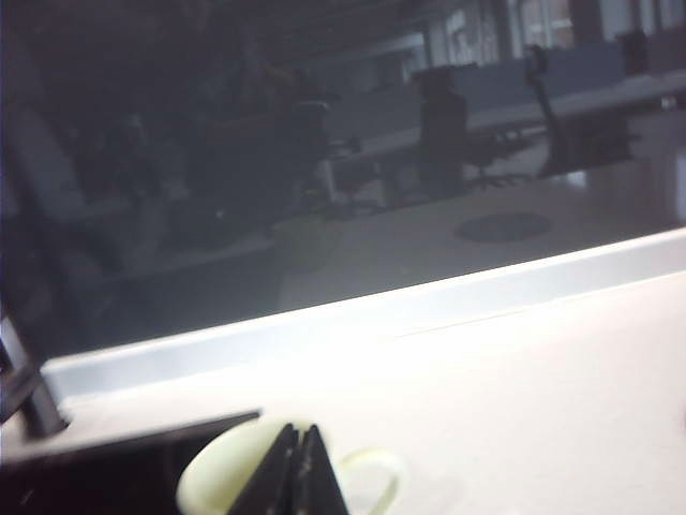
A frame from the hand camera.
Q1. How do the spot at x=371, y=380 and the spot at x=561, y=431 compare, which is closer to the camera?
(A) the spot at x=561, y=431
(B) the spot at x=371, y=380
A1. A

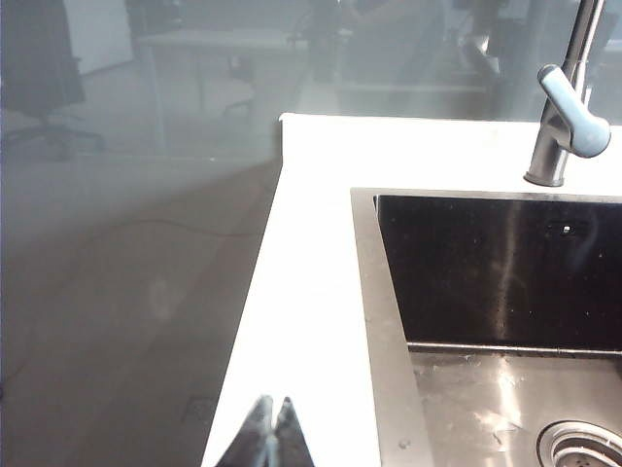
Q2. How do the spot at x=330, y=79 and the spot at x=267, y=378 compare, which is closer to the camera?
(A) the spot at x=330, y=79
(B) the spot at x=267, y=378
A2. B

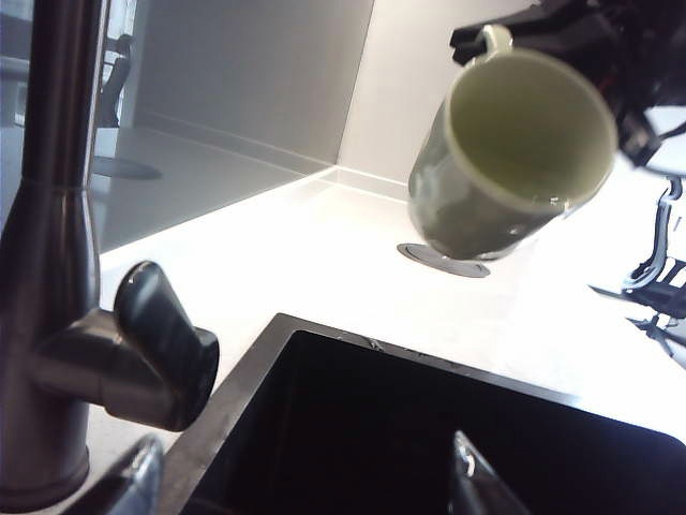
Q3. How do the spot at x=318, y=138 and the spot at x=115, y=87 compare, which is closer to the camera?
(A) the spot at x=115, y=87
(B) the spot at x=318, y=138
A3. A

